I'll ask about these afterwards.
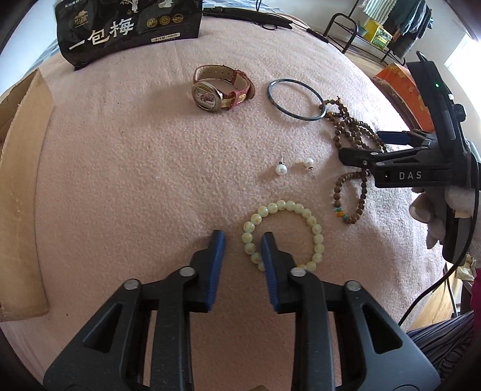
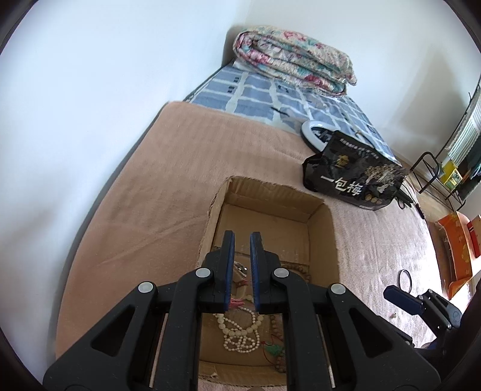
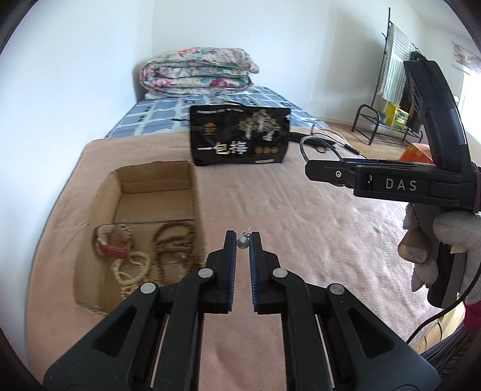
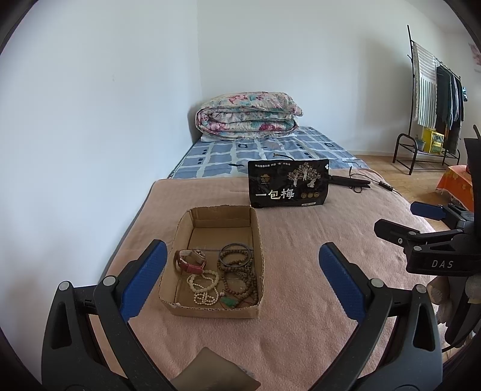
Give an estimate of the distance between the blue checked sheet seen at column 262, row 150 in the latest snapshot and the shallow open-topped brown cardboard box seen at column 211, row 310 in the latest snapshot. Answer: 35.6 inches.
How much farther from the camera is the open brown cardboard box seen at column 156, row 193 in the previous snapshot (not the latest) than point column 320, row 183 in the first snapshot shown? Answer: 7.4 inches.
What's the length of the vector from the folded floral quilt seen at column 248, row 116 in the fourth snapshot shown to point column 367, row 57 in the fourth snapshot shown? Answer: 63.4 inches.
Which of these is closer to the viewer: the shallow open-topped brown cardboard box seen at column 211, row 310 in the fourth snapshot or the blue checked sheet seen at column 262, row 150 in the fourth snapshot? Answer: The shallow open-topped brown cardboard box.
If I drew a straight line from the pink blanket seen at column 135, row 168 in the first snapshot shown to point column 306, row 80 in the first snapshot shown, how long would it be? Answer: 9.2 inches.
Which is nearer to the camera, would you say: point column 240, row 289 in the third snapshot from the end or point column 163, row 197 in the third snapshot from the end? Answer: Point column 240, row 289 in the third snapshot from the end.
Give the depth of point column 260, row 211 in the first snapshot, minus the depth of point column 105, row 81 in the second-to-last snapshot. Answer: -14.8 inches.
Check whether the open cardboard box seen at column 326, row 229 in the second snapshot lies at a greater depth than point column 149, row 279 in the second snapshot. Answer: Yes.
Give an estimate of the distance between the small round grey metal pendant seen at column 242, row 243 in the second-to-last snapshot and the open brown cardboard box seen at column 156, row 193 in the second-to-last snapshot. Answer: 10.9 inches.
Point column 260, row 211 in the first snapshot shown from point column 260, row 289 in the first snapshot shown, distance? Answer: 2.2 inches.
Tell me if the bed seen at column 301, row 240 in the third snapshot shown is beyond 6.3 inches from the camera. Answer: Yes.
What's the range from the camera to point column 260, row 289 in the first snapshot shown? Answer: 4.4 inches.
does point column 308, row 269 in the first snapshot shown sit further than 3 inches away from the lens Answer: Yes.
